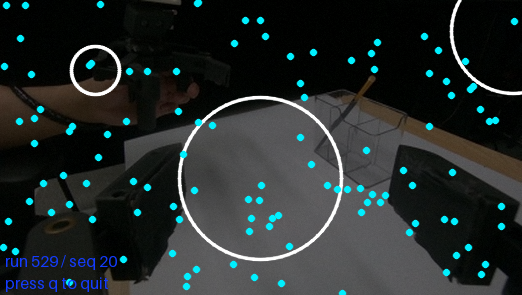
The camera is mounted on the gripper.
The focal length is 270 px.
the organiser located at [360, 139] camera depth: 35.4 centimeters.
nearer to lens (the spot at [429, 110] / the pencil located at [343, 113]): The pencil located at [343, 113].
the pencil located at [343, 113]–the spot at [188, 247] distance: 28.5 centimeters.
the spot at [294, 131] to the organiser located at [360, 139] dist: 20.2 centimeters.
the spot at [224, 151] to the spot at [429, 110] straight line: 140.4 centimeters.
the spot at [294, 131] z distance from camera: 54.5 centimeters.
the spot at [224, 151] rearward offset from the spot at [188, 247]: 18.3 centimeters.
